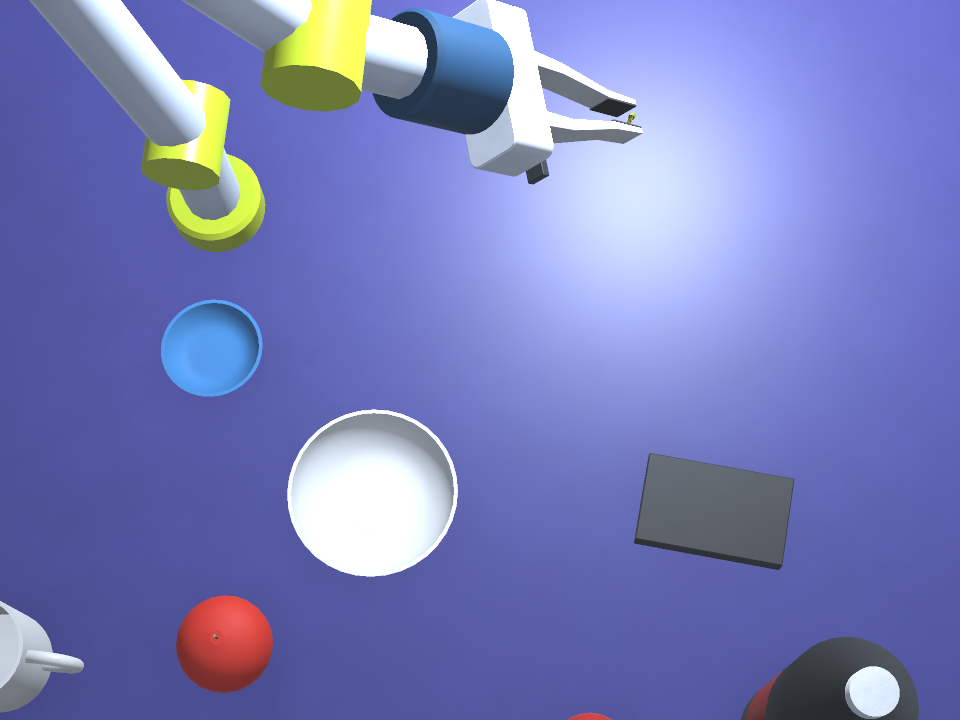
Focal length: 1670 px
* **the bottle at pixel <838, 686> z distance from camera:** 1.04m
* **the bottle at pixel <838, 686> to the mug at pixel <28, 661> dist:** 0.61m
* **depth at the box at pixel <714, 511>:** 1.34m
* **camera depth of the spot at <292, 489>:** 1.34m
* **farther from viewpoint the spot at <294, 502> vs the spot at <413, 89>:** the spot at <294, 502>
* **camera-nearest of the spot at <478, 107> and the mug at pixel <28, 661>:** the spot at <478, 107>
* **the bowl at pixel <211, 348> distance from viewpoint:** 1.41m
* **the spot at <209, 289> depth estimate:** 1.43m
